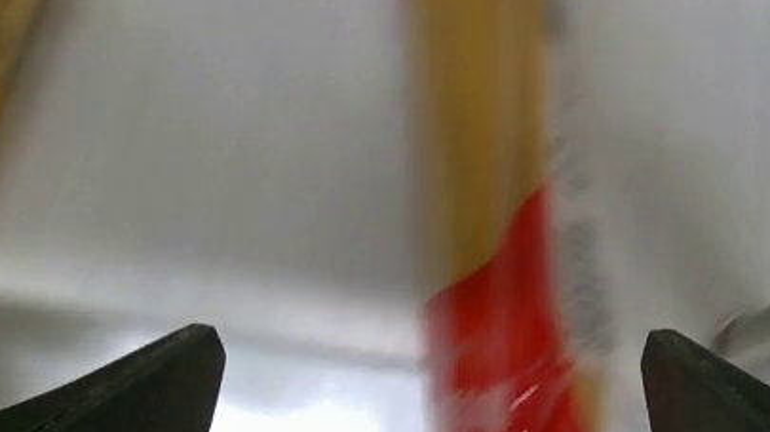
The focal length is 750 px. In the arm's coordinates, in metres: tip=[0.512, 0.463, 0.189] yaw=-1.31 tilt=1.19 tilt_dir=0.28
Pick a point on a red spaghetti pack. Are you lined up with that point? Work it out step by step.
Red spaghetti pack: pixel (519, 328)
Going straight down, the gripper lands at: (449, 385)
Error right in the image ≈ 0.020 m
Error up in the image ≈ 0.013 m
Image right, in the arm's axes = (cos(yaw), sin(yaw)) = (cos(-1.31), sin(-1.31)) = (0.258, -0.966)
Image up, in the arm's axes = (-sin(yaw), cos(yaw)) = (0.966, 0.258)
Move = error right × image right + error up × image up = 0.020 × (0.258, -0.966) + 0.013 × (0.966, 0.258) = (0.018, -0.016) m
Goal = tip + move = (0.512, 0.463) + (0.018, -0.016) = (0.530, 0.447) m
Length of the move = √(0.018² + (-0.016)²) = 0.024 m
Lined up (within 0.02 m)? 0.024 ≥ 0.02, so no
